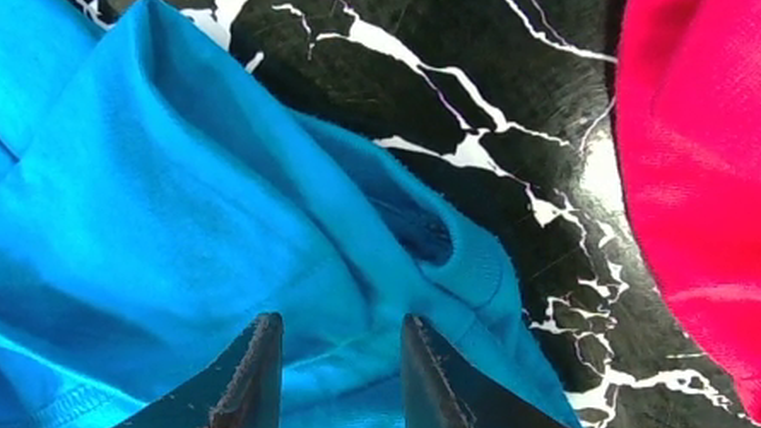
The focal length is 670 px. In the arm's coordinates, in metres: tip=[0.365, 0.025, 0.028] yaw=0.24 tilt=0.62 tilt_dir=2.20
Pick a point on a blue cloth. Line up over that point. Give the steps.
Blue cloth: at (50, 208)
Where the gripper would land: (346, 322)
Error right in the image ≈ -0.076 m
Error up in the image ≈ 0.024 m
Image right, in the arm's axes = (cos(yaw), sin(yaw)) = (cos(0.24), sin(0.24)) = (0.971, 0.238)
Image up, in the arm's axes = (-sin(yaw), cos(yaw)) = (-0.238, 0.971)
Move = error right × image right + error up × image up = -0.076 × (0.971, 0.238) + 0.024 × (-0.238, 0.971) = (-0.080, 0.005) m
Target = tip + move = (0.365, 0.025) + (-0.080, 0.005) = (0.285, 0.030) m
Length of the move = √((-0.080)² + 0.005²) = 0.080 m
Lined up before moving (within 0.02 m)? 0.080 ≥ 0.02, so no
